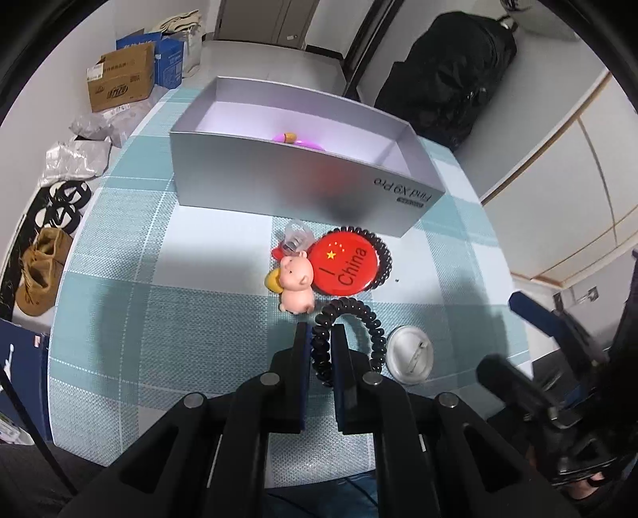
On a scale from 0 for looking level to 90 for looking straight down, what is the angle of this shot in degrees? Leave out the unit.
56
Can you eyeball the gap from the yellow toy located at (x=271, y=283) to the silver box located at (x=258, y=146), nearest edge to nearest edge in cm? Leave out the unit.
4.4
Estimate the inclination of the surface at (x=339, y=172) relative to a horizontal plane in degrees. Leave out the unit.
89
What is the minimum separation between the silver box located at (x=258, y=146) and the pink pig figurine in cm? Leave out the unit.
3.9
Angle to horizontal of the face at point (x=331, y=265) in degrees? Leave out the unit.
21
